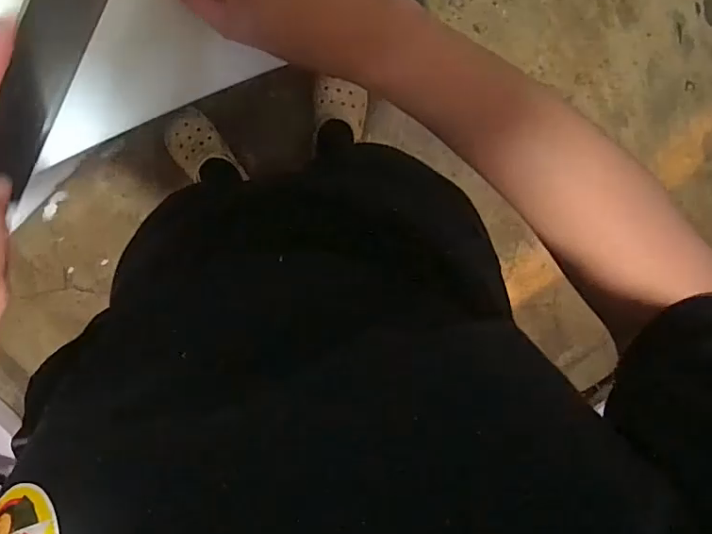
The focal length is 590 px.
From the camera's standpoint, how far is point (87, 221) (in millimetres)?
1198

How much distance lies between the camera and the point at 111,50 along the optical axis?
0.852 ft

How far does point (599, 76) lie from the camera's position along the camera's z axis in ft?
3.967

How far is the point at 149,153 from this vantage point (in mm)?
1144
